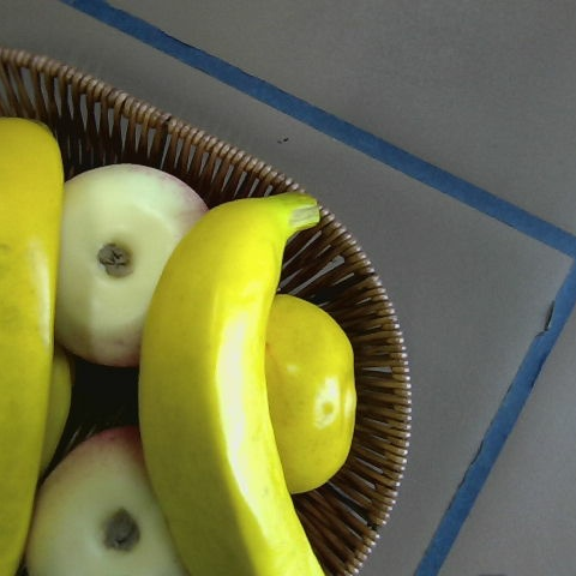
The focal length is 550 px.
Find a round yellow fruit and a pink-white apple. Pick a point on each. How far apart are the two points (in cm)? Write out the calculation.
Round yellow fruit: pixel (309, 360), depth ≈ 19.4 cm
Pink-white apple: pixel (126, 216), depth ≈ 19.9 cm
Difference across the image ≈ 8.2 cm
Depth difference = 19.9 − 19.4 = 0.5 cm
Distance = √(difference across the image² + depth difference²) = √(8.2² + 0.5²) = 8.2 cm
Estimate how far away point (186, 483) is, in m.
0.166
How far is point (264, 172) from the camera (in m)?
0.229
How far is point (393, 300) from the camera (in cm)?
27.3
